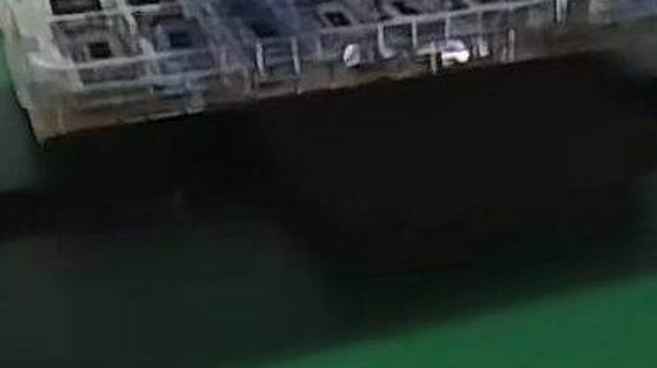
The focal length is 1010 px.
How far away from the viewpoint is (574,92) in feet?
2.531

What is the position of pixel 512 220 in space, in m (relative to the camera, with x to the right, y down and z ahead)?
(0.135, 0.027, 0.760)

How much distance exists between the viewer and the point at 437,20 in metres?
0.710

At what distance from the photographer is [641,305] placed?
69.6 cm

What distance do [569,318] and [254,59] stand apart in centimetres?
28.6

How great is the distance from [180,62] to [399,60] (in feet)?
0.489

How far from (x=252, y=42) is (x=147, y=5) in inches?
4.78

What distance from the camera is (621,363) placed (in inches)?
27.46

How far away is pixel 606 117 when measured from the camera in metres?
0.756

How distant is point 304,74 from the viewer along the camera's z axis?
680 millimetres

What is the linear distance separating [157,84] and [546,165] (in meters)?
0.295

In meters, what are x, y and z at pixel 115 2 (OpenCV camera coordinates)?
(-0.158, -0.134, 0.746)

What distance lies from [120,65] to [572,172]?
334 mm

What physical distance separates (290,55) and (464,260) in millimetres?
209

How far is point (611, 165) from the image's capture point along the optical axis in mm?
741

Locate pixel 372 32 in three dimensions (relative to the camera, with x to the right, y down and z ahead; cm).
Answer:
(2.9, -10.3, 69.8)

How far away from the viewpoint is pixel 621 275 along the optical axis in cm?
70.9

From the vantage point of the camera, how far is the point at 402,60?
0.702 meters
